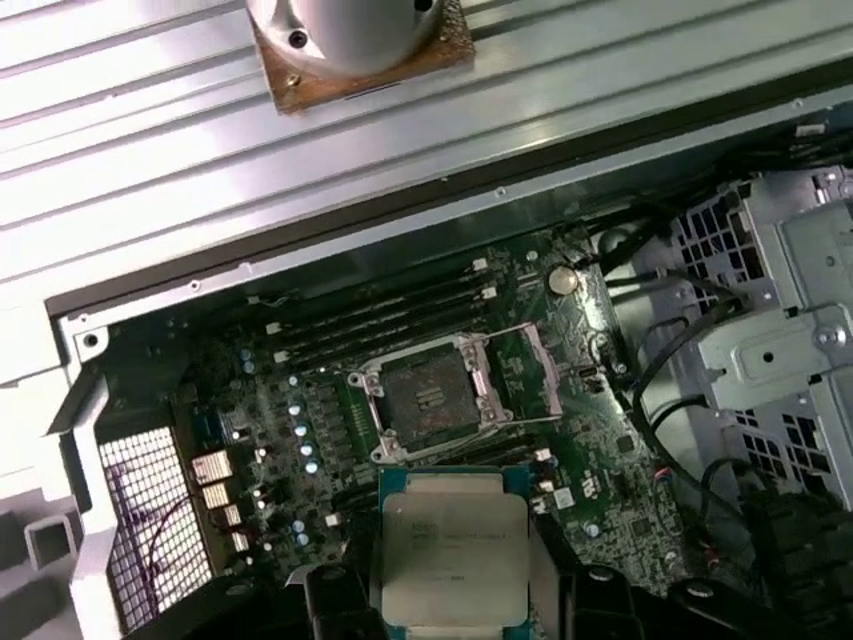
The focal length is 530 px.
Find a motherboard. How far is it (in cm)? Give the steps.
Position in the image: (481, 356)
Edge pixels: (205, 506), (621, 406)
Size in pixels = √((621 - 205)² + (506 - 406)²) = 428 px
Real size ≈ 28.9 cm
Depth = focal length · real size / size in pixels = 530 · 28.9 / 428 = 35.8 cm
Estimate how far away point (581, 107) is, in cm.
40.5
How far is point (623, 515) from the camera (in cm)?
36.8
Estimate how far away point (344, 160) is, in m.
0.40
